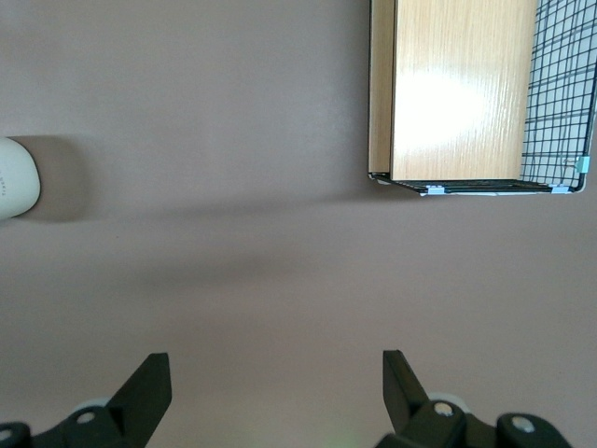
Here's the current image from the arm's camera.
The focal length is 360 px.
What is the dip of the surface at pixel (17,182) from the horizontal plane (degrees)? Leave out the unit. 85
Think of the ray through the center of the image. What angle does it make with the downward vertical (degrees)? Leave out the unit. 11
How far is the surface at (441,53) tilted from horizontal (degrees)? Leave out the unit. 2
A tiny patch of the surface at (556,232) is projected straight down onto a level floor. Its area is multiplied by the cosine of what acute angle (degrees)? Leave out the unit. 0
